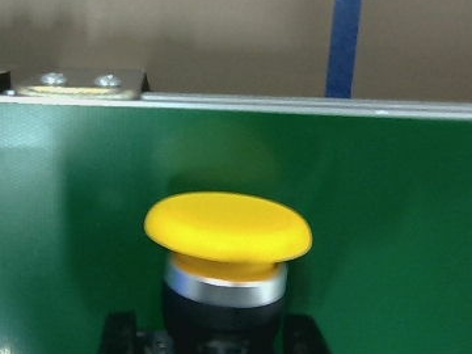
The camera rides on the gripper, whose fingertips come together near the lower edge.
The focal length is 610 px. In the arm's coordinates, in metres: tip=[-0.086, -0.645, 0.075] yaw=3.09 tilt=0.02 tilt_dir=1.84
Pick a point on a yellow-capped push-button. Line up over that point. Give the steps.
Yellow-capped push-button: pixel (224, 234)
Going straight down, the gripper lands at: (218, 349)
Gap right in the picture ≈ 0.001 m
Gap up in the picture ≈ 0.035 m
Picture right, in the arm's axes = (cos(yaw), sin(yaw)) = (cos(3.09), sin(3.09)) = (-0.999, 0.052)
Picture up, in the arm's axes = (-sin(yaw), cos(yaw)) = (-0.052, -0.999)
Move = gap right * picture right + gap up * picture up = 0.001 * (-0.999, 0.052) + 0.035 * (-0.052, -0.999) = (-0.003, -0.035) m
New position = tip + move = (-0.086, -0.645) + (-0.003, -0.035) = (-0.089, -0.680) m
Length of the move = sqrt((-0.003)^2 + (-0.035)^2) = 0.035 m
Lined up before the move (within 0.02 m)? 0.035 >= 0.02, so no
